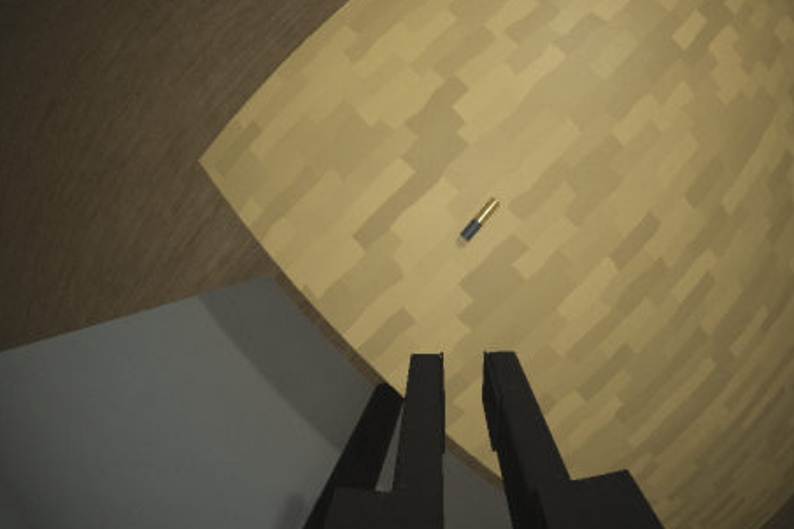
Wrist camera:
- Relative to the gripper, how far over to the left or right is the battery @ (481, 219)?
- 2.8cm right
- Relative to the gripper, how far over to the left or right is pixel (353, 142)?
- 8.9cm left
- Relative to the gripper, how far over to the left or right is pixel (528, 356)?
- 7.7cm right
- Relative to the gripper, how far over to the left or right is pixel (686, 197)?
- 24.3cm right
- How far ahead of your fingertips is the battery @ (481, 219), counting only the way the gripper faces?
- 18.6cm
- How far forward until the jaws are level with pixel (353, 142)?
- 21.1cm
